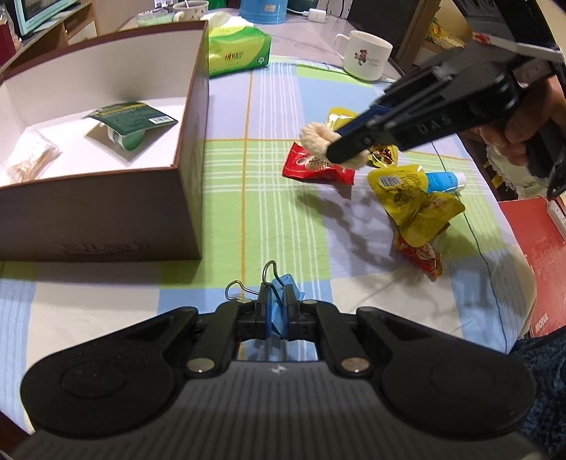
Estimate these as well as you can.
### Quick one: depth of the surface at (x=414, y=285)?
about 0.240 meters

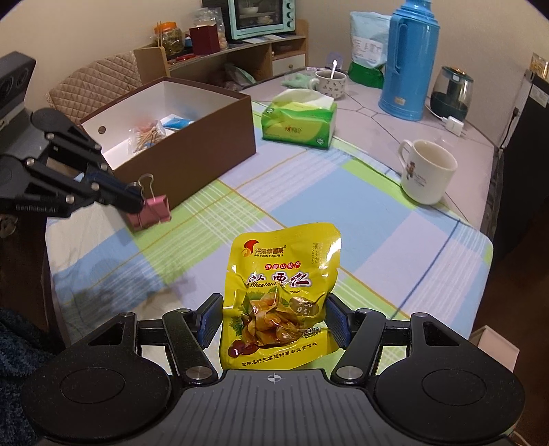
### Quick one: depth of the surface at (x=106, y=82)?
about 0.782 meters

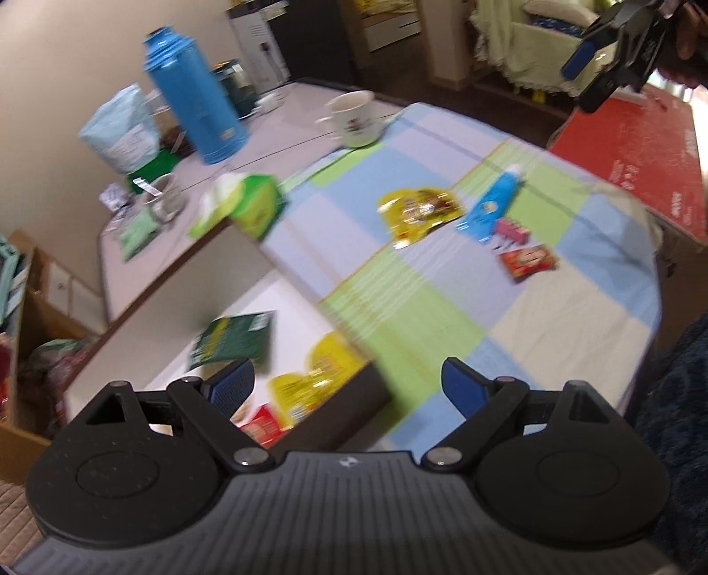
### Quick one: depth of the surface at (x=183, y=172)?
about 0.742 meters

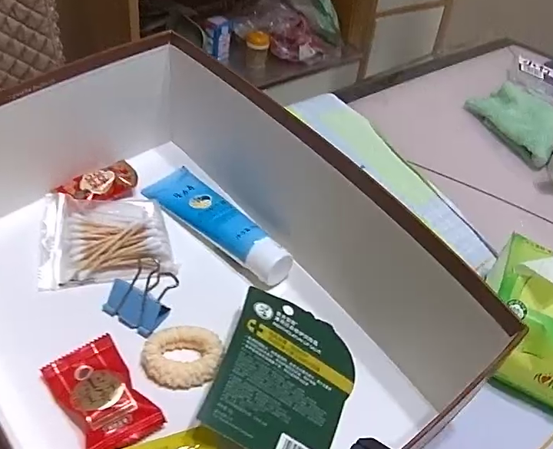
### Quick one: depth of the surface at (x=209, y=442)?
about 0.326 meters

